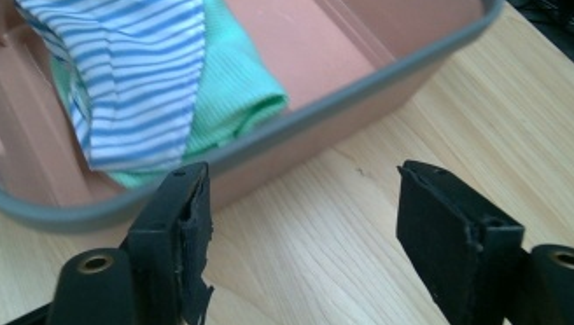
At which pixel can you see a green cloth, and how far away, in millimetres?
[240, 84], 220 mm
How far apart are the spot at pixel [125, 32] and the spot at pixel [244, 226] in real space, point to point? Reply in plain English.
approx 140 mm
Point to a blue-and-white striped cloth.
[135, 58]
